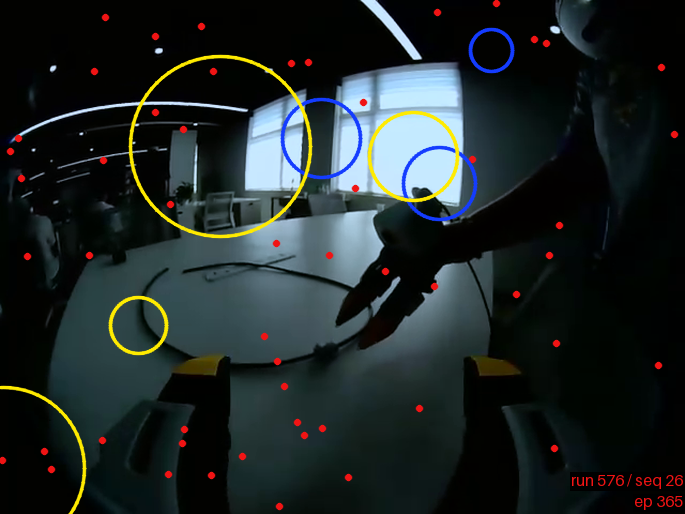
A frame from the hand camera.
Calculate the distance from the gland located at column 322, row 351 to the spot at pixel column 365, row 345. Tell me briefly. Roughly 5.8 centimetres in a straight line.
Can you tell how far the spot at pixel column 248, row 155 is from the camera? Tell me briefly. 454.5 centimetres.
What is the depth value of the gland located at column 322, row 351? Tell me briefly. Roughly 27.8 centimetres.
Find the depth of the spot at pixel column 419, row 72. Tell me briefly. Looks like 197.6 centimetres.
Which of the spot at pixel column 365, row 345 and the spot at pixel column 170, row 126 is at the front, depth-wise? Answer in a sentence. The spot at pixel column 365, row 345 is the nearer one.
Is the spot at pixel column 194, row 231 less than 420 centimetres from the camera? yes
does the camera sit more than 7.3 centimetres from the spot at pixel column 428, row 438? yes
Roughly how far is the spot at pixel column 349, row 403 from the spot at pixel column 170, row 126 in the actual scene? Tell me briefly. 690.5 centimetres
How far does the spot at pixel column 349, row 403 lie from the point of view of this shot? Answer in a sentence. It's about 21.3 centimetres away.
